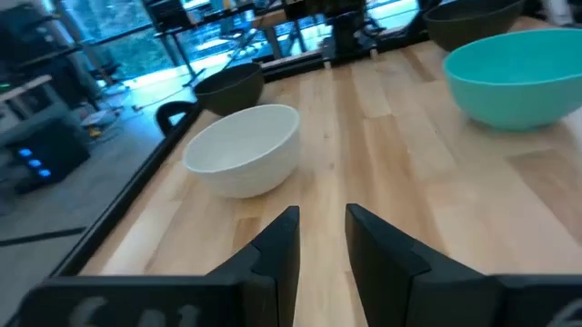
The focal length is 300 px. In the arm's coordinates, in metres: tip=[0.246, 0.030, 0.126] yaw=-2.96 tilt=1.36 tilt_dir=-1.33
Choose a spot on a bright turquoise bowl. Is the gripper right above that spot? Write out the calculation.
Bright turquoise bowl: at (514, 72)
Spot straight below the gripper: below the image
Error right in the image ≈ 0.252 m
Error up in the image ≈ 0.292 m
Image right, in the arm's axes = (cos(yaw), sin(yaw)) = (cos(-2.96), sin(-2.96)) = (-0.984, -0.181)
Image up, in the arm's axes = (-sin(yaw), cos(yaw)) = (0.181, -0.984)
Move = error right · image right + error up · image up = 0.252 · (-0.984, -0.181) + 0.292 · (0.181, -0.984) = (-0.195, -0.333) m
New position = tip + move = (0.246, 0.030) + (-0.195, -0.333) = (0.051, -0.303) m
Distance to move = √((-0.195)² + (-0.333)²) = 0.386 m
Lined up (within 0.02 m)? 0.386 ≥ 0.02, so no
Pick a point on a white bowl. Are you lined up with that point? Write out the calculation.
White bowl: at (241, 154)
Spot straight below the gripper: below the image
Error right in the image ≈ -0.118 m
Error up in the image ≈ 0.278 m
Image right, in the arm's axes = (cos(yaw), sin(yaw)) = (cos(-2.96), sin(-2.96)) = (-0.984, -0.181)
Image up, in the arm's axes = (-sin(yaw), cos(yaw)) = (0.181, -0.984)
Move = error right · image right + error up · image up = -0.118 · (-0.984, -0.181) + 0.278 · (0.181, -0.984) = (0.166, -0.252) m
New position = tip + move = (0.246, 0.030) + (0.166, -0.252) = (0.412, -0.222) m
Distance to move = √(0.166² + (-0.252)²) = 0.302 m
Lined up (within 0.02 m)? 0.302 ≥ 0.02, so no
